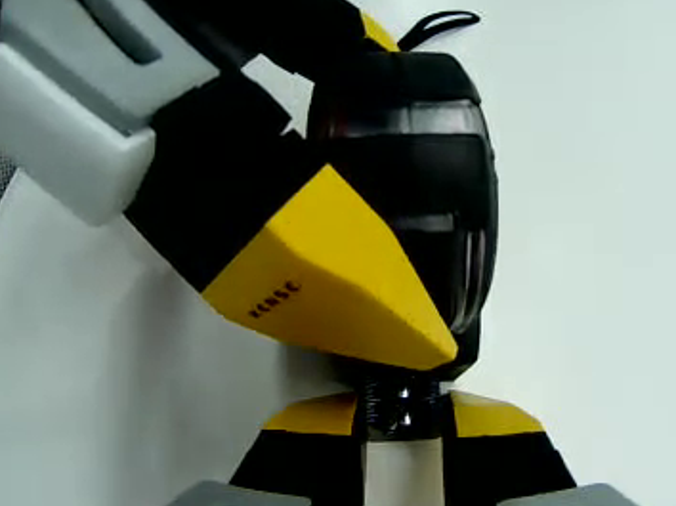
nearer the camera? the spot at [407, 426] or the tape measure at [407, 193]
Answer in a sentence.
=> Of the spot at [407, 426] and the tape measure at [407, 193], nearest the camera position is the tape measure at [407, 193].
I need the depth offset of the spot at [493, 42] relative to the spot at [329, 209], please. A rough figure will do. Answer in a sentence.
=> Along the viewing axis, the spot at [493, 42] lies beyond the spot at [329, 209] by 169 mm.
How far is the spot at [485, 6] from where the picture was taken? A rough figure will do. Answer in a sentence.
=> From where the picture was taken, the spot at [485, 6] is about 262 mm away.
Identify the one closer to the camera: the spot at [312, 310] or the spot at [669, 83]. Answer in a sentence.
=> From the camera's viewpoint, the closer of the spot at [312, 310] and the spot at [669, 83] is the spot at [312, 310].
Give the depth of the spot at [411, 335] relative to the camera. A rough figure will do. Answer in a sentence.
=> In this image, the depth of the spot at [411, 335] is roughly 74 mm.
